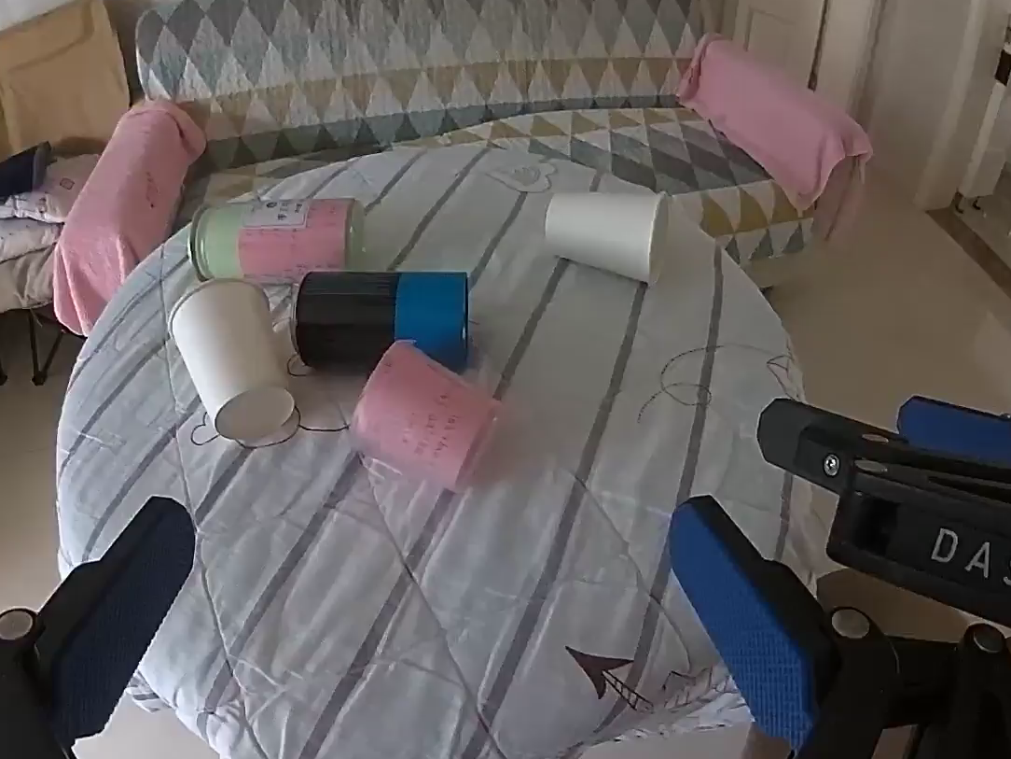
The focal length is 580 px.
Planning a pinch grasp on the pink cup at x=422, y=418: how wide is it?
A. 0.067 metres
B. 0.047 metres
A
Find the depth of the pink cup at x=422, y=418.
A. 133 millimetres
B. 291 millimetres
B
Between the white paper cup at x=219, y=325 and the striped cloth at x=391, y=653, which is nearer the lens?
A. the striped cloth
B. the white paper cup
A
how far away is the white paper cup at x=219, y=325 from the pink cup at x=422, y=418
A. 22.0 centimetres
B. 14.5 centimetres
B
